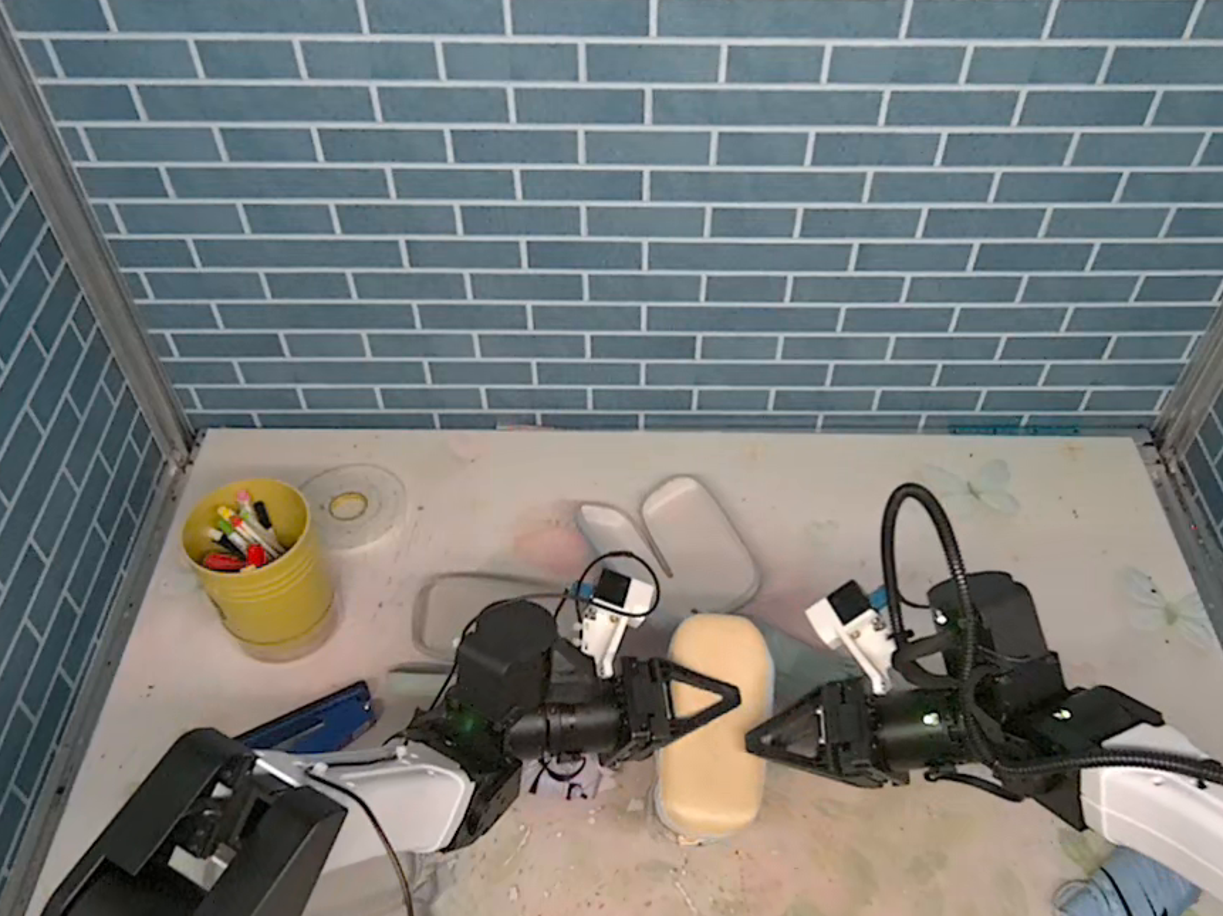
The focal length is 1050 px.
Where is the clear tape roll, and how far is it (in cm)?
(352, 507), 116.5 cm
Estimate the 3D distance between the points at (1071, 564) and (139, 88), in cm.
103.9
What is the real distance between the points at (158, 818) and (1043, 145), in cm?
93.1
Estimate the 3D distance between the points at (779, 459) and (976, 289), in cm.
28.7
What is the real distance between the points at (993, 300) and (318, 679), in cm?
81.4
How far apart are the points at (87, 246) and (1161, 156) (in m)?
1.052
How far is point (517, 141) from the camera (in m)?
0.984
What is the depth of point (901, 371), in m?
1.203
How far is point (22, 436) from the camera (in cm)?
95.7
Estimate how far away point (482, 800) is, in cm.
70.2
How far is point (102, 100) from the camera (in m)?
0.955
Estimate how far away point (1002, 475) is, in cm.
121.3
